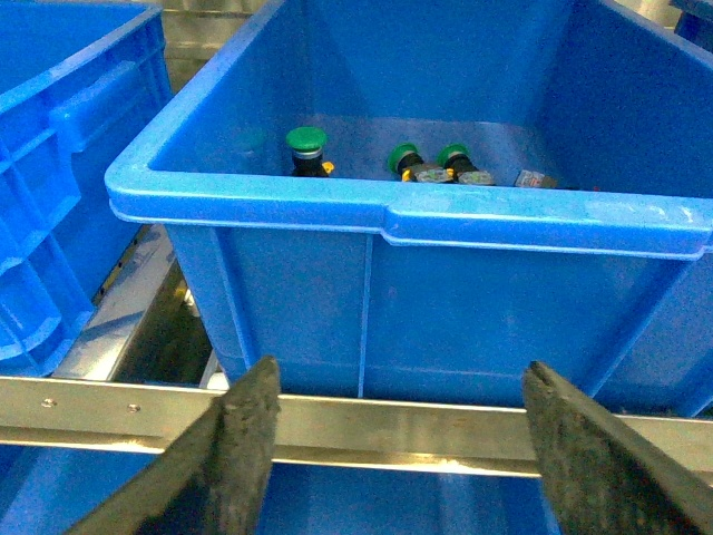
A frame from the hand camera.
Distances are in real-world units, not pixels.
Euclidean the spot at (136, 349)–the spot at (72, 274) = 2.6 inches
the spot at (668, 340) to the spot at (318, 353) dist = 7.4 inches
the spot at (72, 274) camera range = 11.7 inches
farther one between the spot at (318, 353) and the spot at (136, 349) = the spot at (136, 349)
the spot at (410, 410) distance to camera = 10.5 inches
